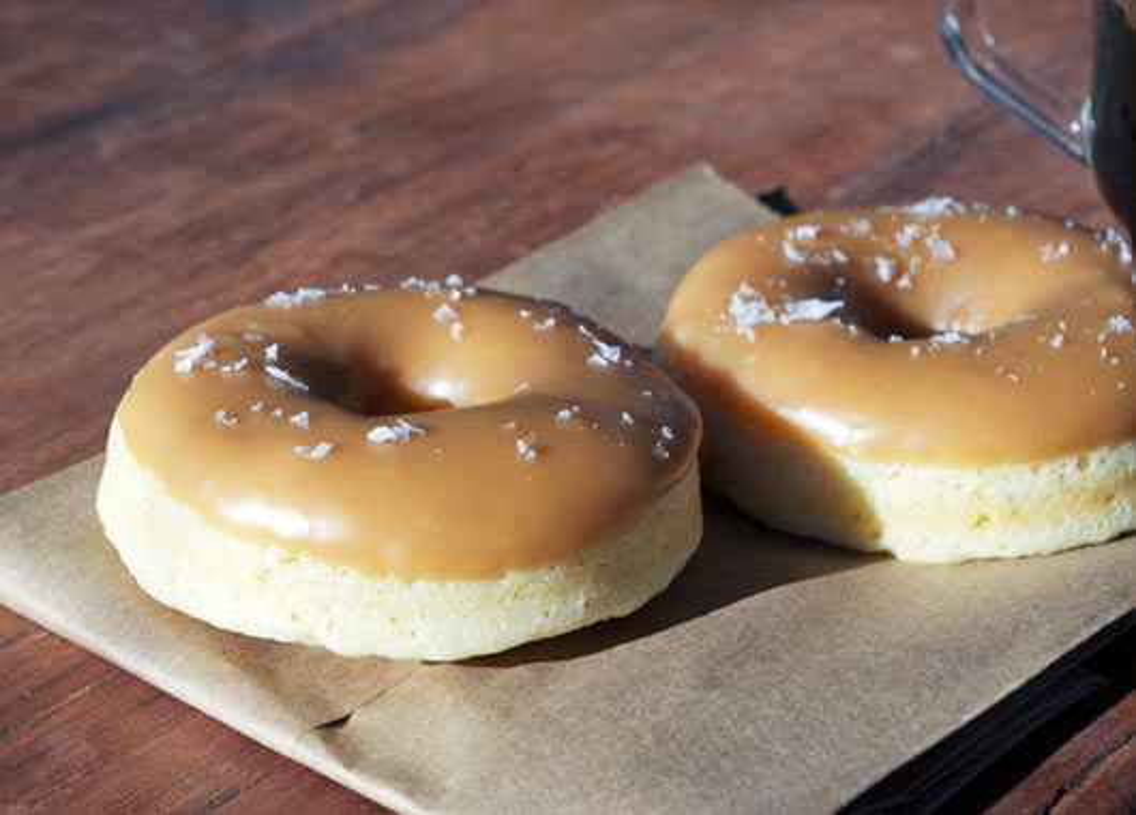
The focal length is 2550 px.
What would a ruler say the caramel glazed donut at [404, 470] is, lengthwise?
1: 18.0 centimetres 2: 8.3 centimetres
2

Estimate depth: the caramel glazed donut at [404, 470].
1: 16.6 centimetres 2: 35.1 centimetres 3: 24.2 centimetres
2

